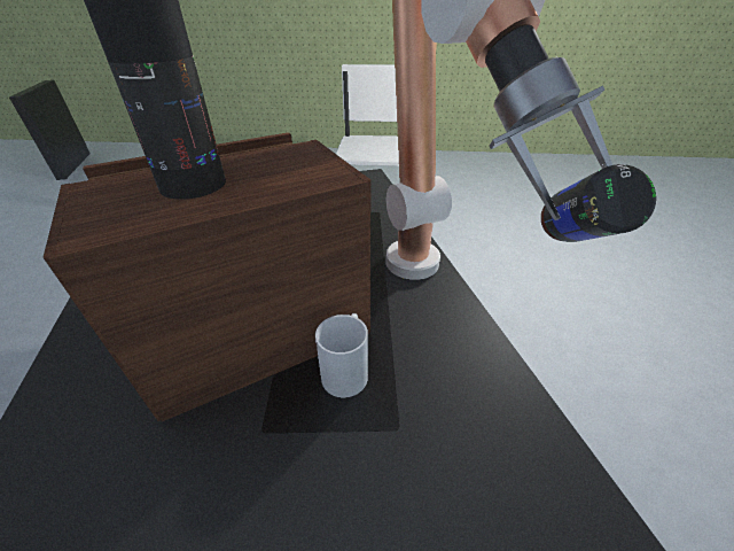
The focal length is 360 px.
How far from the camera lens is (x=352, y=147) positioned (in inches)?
82.66

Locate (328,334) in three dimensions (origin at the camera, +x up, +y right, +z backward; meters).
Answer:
(-0.100, -0.065, -0.608)

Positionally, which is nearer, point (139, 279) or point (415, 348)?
point (139, 279)

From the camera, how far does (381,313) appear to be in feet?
2.49

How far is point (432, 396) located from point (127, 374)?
1.512 ft

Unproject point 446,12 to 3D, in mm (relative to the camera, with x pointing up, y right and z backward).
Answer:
(304, 92, -414)

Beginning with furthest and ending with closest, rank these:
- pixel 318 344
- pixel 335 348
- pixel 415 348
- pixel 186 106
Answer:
1. pixel 415 348
2. pixel 335 348
3. pixel 318 344
4. pixel 186 106

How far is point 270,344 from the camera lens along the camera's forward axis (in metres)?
0.59

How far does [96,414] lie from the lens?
0.58 metres

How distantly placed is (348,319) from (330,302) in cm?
4.3

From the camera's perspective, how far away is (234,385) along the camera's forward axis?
0.61 meters

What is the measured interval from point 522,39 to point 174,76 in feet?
1.26

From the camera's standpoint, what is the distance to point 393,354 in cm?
67.5

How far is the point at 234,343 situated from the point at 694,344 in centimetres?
188.4

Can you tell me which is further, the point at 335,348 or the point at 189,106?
the point at 335,348

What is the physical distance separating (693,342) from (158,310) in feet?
6.56

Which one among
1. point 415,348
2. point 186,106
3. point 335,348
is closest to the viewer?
point 186,106

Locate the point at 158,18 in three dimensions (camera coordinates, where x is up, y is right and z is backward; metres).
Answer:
(0.260, -0.211, -0.363)

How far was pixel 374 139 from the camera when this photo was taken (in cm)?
220.9

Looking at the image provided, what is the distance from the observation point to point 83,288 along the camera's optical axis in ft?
1.32

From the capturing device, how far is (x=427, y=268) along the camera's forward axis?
82.8 cm

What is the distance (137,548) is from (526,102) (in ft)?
2.29
